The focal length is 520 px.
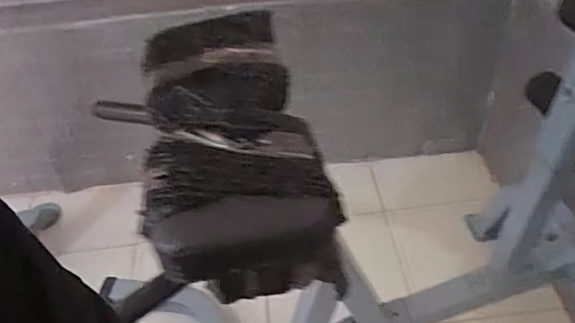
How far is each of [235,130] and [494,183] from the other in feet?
4.14

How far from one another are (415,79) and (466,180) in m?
0.37

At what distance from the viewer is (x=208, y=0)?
1.43 metres

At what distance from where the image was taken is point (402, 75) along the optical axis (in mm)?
1615

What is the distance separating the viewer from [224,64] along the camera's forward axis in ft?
2.51

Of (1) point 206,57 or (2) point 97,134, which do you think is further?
(2) point 97,134

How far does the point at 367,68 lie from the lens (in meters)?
1.60

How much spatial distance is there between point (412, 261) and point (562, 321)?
0.41m

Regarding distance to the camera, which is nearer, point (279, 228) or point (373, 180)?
point (279, 228)

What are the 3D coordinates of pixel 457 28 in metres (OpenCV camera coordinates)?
(0.484, -0.378, 1.486)

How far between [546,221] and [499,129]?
56.6cm

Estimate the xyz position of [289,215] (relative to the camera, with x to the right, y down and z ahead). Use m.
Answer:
(0.002, 0.059, 0.569)

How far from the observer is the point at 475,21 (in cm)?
145.3

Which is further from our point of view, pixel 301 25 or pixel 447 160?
pixel 447 160

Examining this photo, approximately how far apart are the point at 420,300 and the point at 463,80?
74.2 cm

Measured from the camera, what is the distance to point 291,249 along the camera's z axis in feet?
1.89

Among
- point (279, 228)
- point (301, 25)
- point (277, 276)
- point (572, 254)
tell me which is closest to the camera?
point (279, 228)

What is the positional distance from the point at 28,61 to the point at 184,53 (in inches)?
36.67

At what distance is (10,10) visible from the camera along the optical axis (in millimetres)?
1451

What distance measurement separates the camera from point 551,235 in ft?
3.72

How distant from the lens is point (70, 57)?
1487 millimetres

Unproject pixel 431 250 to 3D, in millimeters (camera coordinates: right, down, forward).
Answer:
(433, 269, 1572)

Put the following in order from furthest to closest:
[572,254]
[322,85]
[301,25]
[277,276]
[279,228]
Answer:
[322,85], [301,25], [572,254], [277,276], [279,228]
